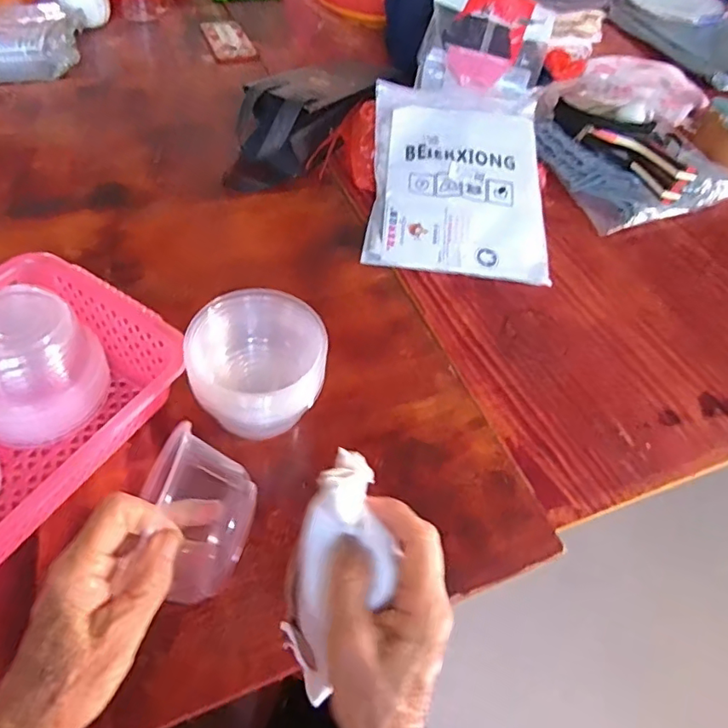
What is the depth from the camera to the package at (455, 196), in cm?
72.4
